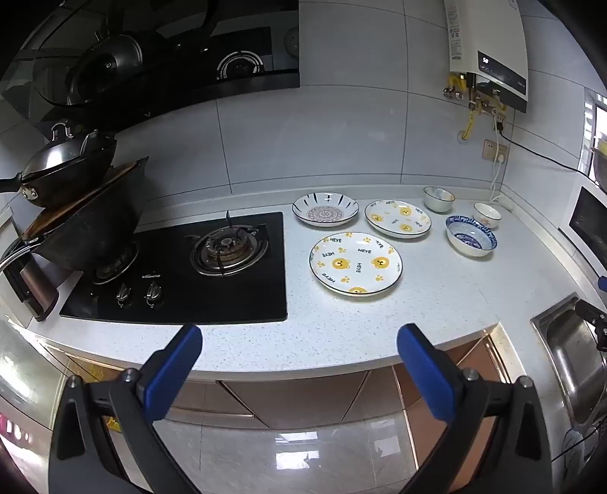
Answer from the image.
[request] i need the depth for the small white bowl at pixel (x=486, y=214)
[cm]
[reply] 62.5
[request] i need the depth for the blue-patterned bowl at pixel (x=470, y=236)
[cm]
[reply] 56.2
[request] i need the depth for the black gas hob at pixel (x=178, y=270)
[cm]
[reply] 52.7
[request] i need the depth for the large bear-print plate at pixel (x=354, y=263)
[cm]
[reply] 50.8
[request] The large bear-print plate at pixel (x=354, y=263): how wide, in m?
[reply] 0.206
